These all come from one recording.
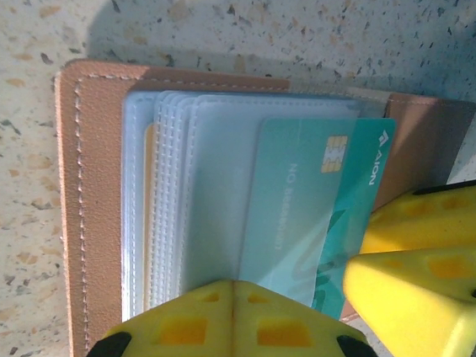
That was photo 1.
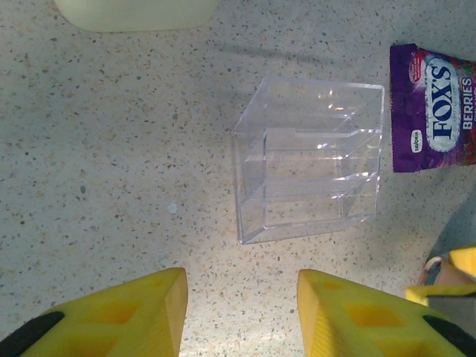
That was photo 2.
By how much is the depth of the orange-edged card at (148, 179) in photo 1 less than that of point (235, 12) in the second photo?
17.8 centimetres

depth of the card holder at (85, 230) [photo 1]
approx. 7.3 centimetres

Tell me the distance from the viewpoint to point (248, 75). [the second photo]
approx. 25.0 centimetres

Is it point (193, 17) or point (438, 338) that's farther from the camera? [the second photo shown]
point (193, 17)

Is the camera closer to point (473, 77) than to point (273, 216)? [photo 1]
no

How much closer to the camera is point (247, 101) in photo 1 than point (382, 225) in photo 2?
21.9 centimetres

